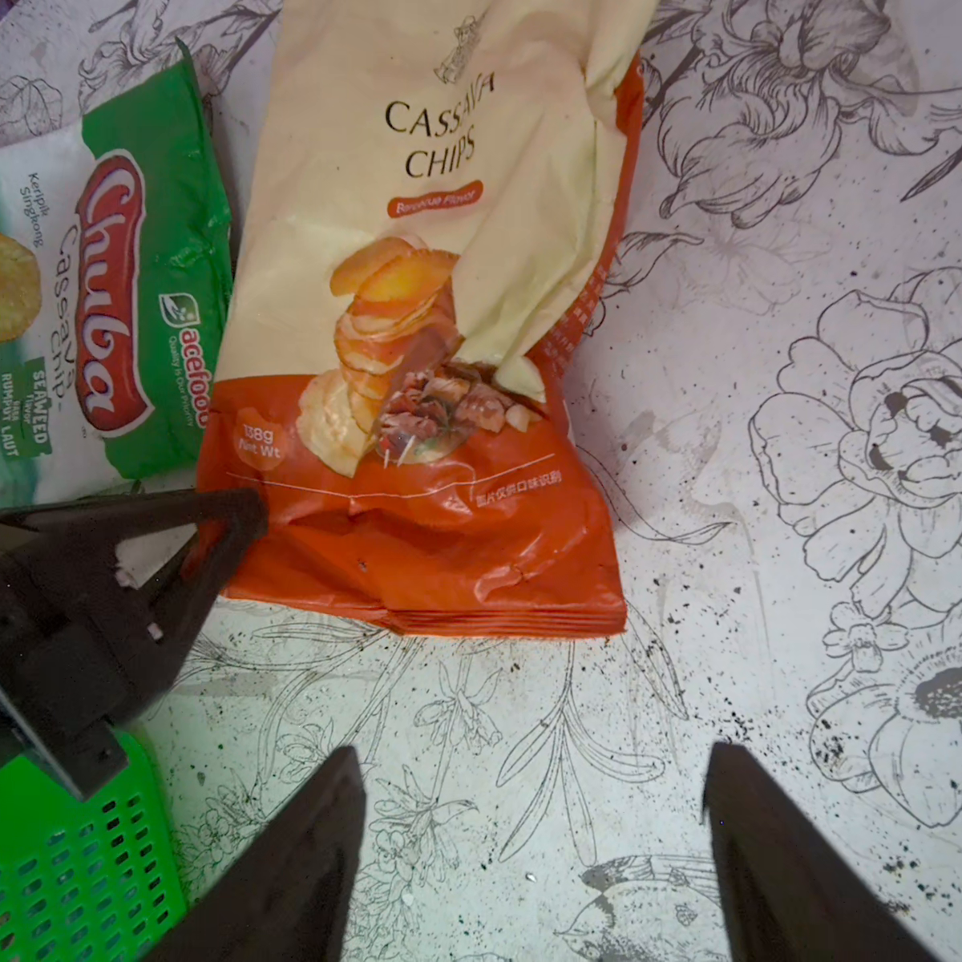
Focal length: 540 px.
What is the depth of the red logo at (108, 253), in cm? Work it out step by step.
Actual size: about 14.1 cm
Edge pixels: (105, 154), (116, 435)
Size in pixels = sqrt((116 - 105)^2 + (435 - 154)^2) = 281 px
Distance = focal length * actual size / size in pixels = 540 * 14.1 / 281 = 27.1 cm
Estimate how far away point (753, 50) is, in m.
0.201
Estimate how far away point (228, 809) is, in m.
0.268
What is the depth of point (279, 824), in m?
0.075
